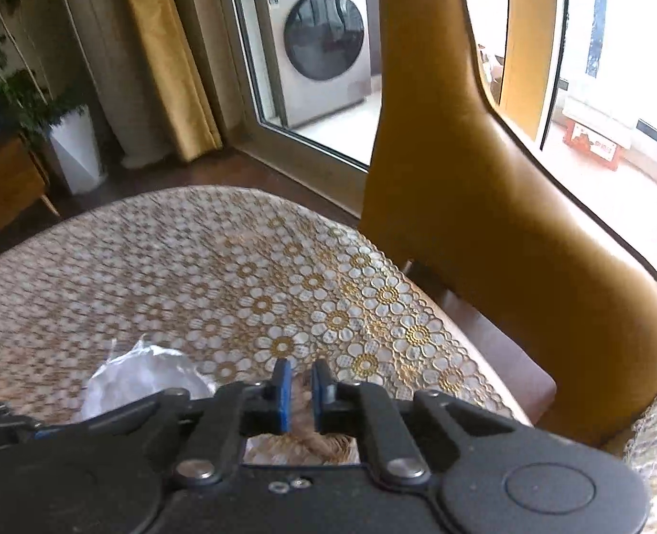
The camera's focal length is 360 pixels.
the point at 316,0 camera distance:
1.221 metres
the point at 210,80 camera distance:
1.210 metres
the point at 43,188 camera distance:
1.164 metres
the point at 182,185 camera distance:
1.290 metres
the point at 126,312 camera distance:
0.296 metres
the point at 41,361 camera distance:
0.260 metres
